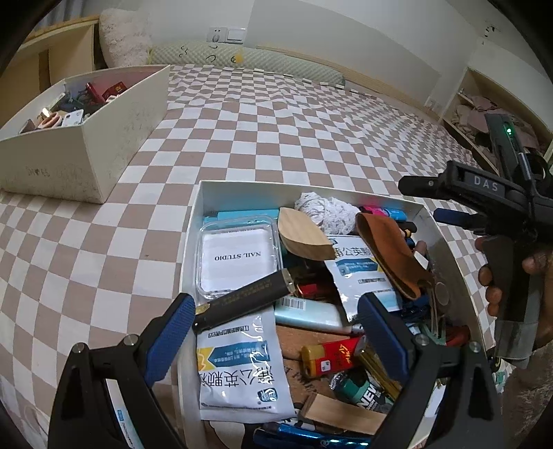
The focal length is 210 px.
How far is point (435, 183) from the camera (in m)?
0.130
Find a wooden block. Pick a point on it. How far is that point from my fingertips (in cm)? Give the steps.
Where the fingertips would meet: at (274, 291), depth ≈ 13.1 cm
Wooden block: at (302, 237), depth ≈ 16.8 cm
Forward = object depth - fingertip depth = 16.8 - 13.1 = 3.7 cm
Right of the fingertips ≈ 2.3 cm
Down from the fingertips ≈ -3.4 cm
Total distance = sqrt(forward^2 + right^2 + down^2) = sqrt(3.7^2 + 2.3^2 + (-3.4)^2) = 5.5 cm
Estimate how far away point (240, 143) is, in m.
0.327
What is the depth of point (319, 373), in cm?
11.4
